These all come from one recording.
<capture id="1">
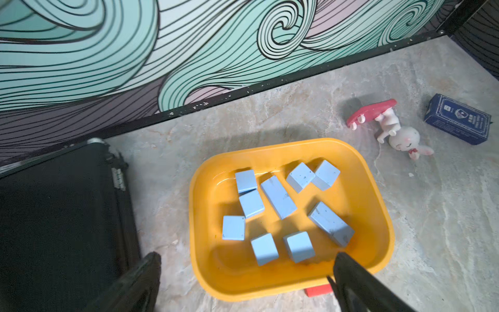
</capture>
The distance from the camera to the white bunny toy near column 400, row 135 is 29.7 cm.
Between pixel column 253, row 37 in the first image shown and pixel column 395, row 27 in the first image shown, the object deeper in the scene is pixel column 395, row 27 in the first image shown.
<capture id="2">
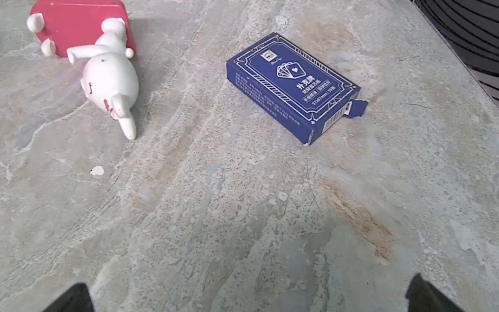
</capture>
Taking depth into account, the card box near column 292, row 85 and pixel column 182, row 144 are 9.5 cm apart.
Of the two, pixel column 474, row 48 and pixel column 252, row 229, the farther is pixel column 474, row 48.
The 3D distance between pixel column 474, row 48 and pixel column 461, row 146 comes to 17.8 cm.
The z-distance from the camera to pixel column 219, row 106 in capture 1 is 36.2 cm.
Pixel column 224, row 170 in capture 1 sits 28.1 cm from the camera.
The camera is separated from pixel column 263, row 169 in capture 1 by 30.1 cm.
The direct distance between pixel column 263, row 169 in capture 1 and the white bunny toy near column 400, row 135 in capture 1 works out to 23.8 cm.
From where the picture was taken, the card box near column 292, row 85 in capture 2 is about 24.9 cm away.
